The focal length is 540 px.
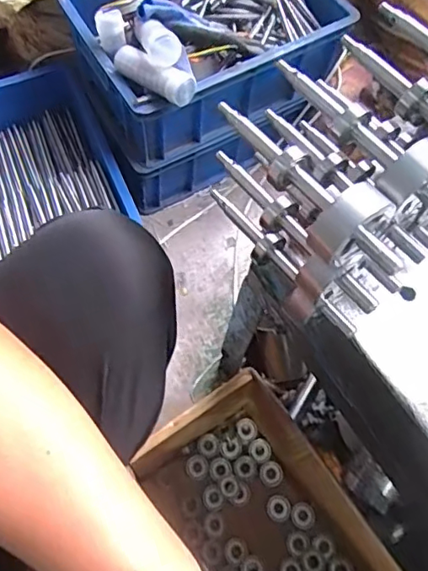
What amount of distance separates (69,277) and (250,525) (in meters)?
0.501

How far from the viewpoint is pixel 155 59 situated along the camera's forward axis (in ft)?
2.262

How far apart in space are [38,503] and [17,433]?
3.9 cm

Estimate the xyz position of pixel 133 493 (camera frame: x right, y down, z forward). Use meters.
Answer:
(-0.050, 0.124, 0.345)

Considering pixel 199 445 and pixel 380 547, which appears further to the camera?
pixel 199 445

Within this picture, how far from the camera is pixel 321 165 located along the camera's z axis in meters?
0.389

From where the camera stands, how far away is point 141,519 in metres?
0.335

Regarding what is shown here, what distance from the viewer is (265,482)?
2.601 ft

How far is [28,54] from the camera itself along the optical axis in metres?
0.977

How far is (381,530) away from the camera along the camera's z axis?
75.5 centimetres

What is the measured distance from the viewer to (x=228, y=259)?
37.52 inches

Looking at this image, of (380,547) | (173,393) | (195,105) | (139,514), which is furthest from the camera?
(173,393)

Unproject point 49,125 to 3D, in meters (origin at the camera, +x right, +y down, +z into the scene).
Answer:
(-0.307, -0.298, 0.955)

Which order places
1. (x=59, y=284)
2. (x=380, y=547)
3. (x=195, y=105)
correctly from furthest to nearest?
(x=195, y=105)
(x=380, y=547)
(x=59, y=284)

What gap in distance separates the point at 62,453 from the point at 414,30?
15.60 inches

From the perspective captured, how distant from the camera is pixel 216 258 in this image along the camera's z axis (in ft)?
3.118

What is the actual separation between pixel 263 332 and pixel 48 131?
53.8 cm

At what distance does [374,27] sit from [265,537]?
32.42 inches

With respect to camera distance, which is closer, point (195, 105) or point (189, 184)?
point (195, 105)

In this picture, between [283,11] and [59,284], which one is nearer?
[59,284]

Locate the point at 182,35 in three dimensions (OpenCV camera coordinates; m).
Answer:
(-0.046, -0.365, 0.742)

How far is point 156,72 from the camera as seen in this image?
2.275 ft

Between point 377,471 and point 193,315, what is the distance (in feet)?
1.152
